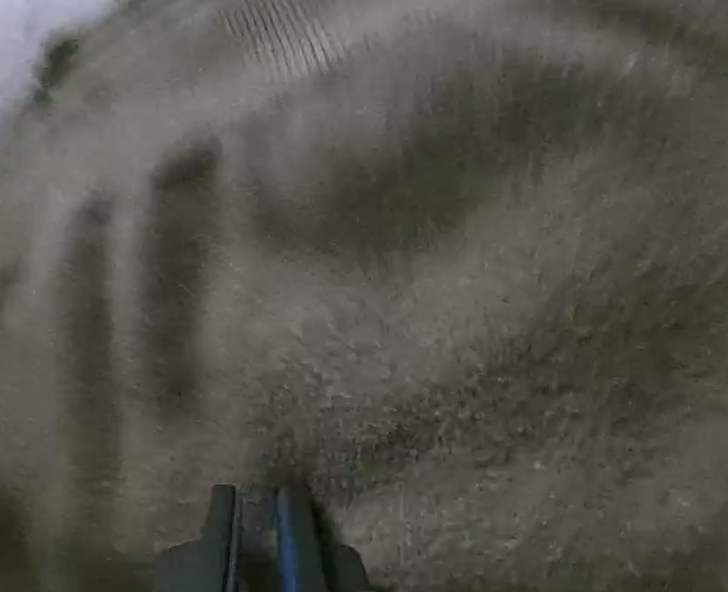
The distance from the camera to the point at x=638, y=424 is 0.102 m.
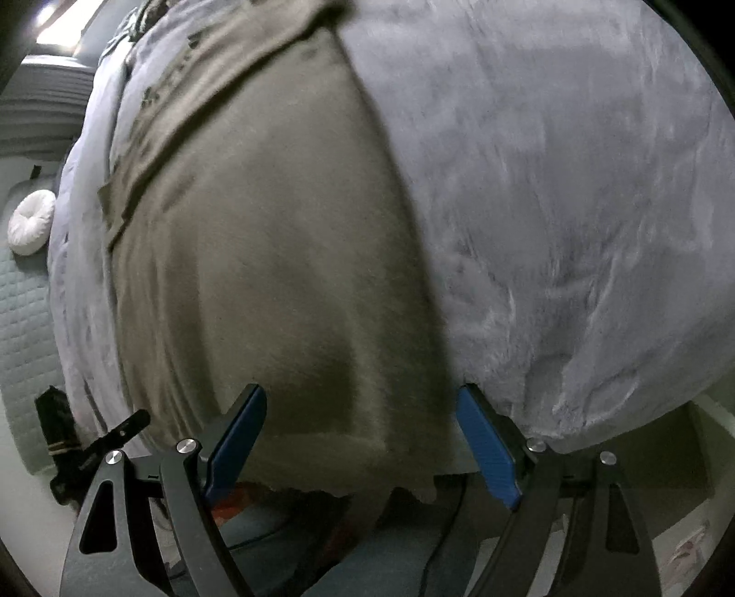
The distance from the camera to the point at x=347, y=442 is 0.143 m.
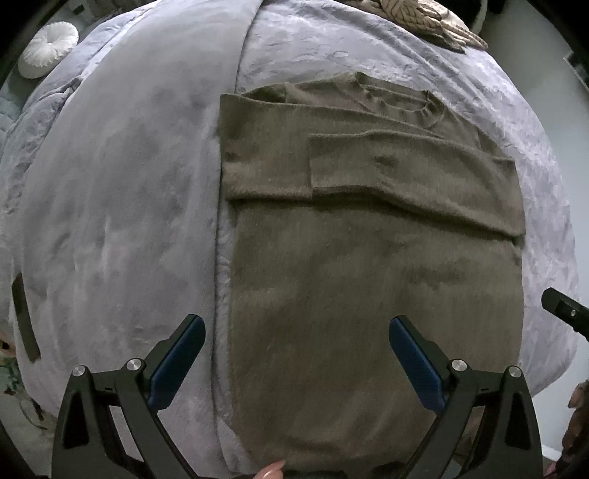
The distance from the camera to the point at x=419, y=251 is 0.218 m.
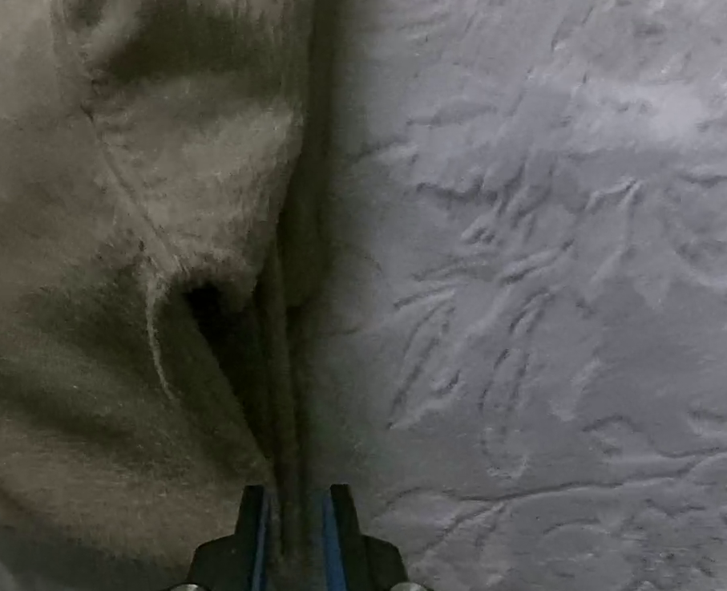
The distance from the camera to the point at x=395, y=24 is 0.141 m.
